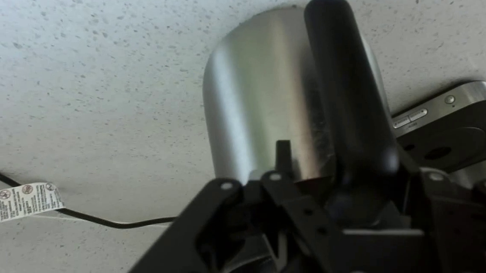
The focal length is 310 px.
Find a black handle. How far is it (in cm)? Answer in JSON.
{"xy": [358, 121], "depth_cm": 14.8}
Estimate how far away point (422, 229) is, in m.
0.105
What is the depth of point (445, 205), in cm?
9.8
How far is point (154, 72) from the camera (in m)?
0.277
